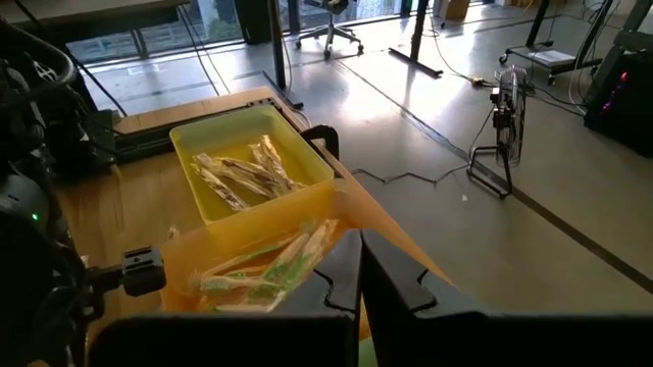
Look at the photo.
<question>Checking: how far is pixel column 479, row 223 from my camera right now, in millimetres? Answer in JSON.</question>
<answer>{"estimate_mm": 1607}</answer>
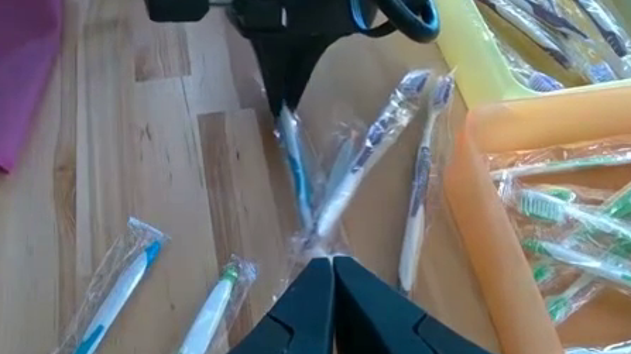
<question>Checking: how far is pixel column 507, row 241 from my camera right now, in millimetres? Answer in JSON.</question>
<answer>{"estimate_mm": 250}</answer>
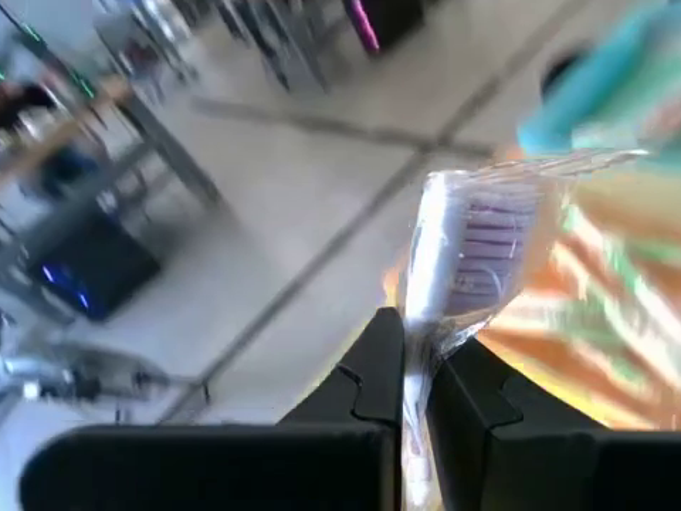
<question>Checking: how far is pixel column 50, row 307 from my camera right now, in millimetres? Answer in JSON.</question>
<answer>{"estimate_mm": 2671}</answer>
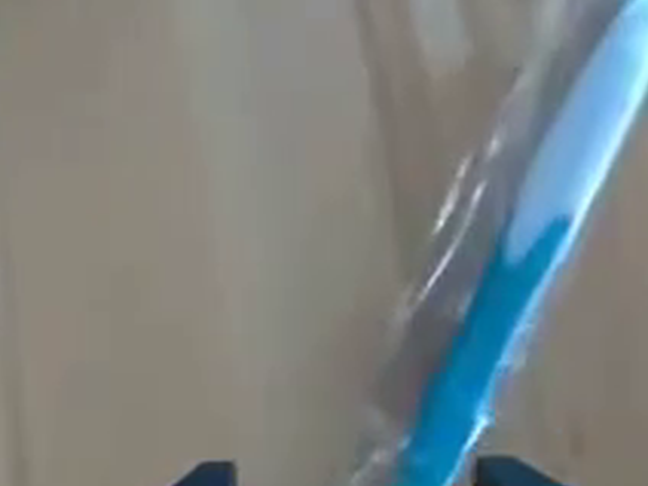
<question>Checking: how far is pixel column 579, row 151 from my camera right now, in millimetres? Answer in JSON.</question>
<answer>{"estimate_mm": 186}</answer>
